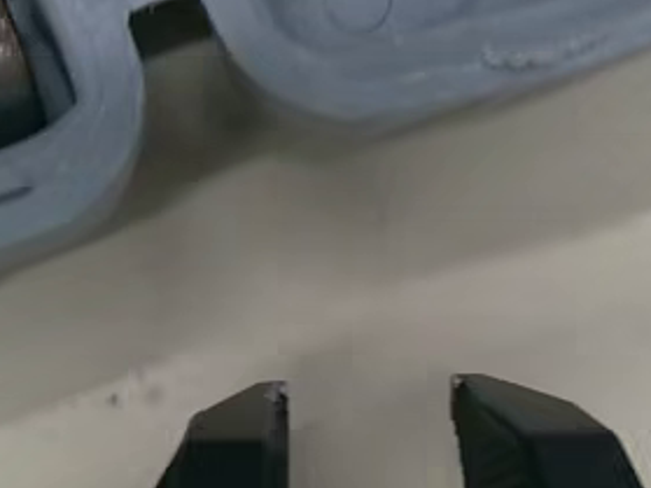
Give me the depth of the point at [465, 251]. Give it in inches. 4.4
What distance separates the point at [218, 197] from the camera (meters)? 0.111
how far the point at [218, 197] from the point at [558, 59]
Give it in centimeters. 4.2
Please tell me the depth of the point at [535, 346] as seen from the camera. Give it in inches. 4.4
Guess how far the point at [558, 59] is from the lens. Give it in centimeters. 10.5
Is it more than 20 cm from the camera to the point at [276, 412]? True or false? false
